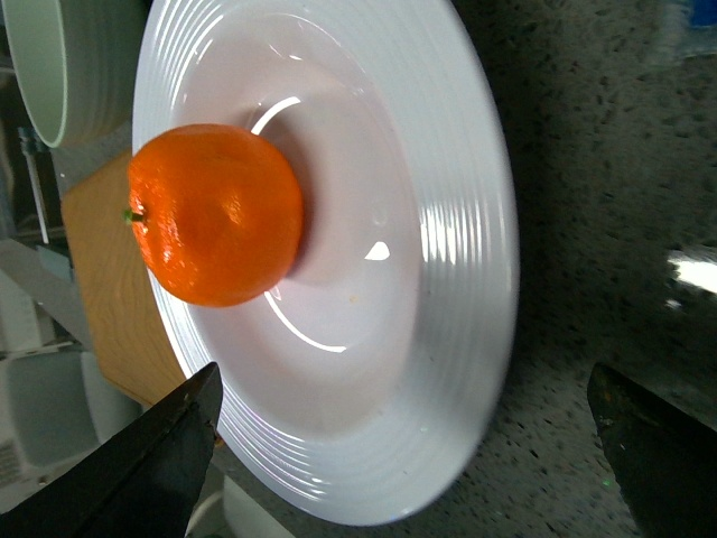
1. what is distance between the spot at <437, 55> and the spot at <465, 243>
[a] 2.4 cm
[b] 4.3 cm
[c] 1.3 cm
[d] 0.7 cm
[b] 4.3 cm
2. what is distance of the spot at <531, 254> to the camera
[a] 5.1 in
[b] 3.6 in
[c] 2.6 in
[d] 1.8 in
[a] 5.1 in
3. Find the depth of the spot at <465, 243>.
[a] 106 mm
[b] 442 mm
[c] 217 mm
[a] 106 mm
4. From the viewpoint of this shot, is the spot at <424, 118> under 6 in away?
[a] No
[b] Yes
[b] Yes
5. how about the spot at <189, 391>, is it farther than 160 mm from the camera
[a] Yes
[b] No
[b] No
